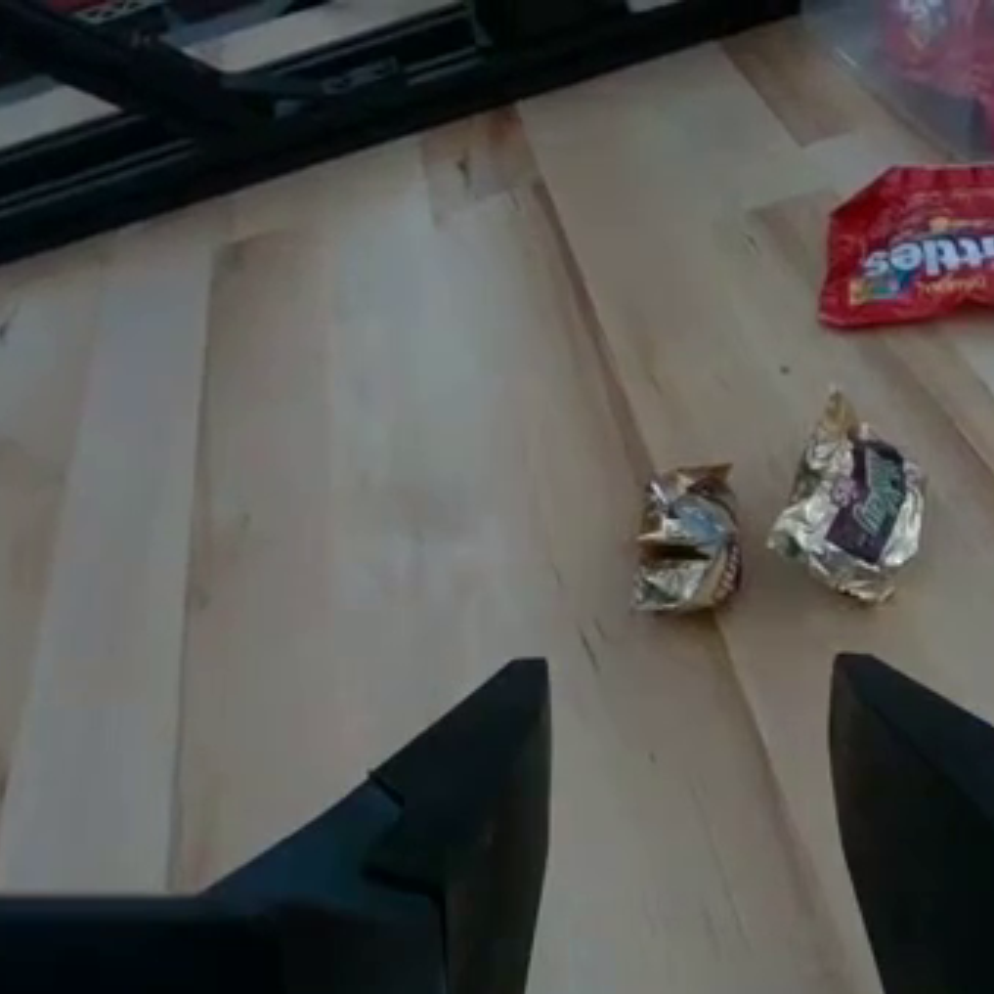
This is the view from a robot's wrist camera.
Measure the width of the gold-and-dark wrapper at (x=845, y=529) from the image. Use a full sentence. Width-wise, the gold-and-dark wrapper at (x=845, y=529) comes in at 3.1 centimeters.
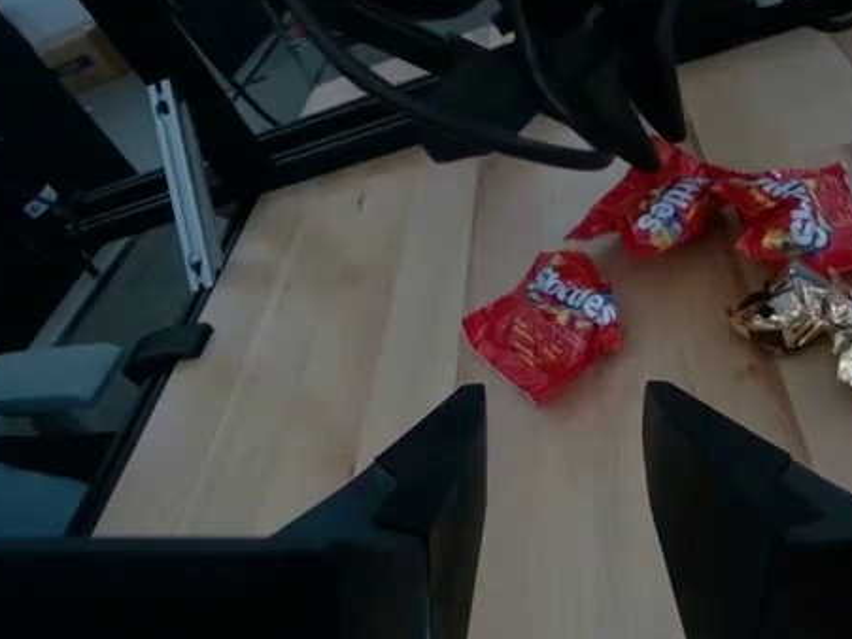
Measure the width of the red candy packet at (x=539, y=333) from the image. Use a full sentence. Width-wise, the red candy packet at (x=539, y=333) comes in at 6.5 centimeters.
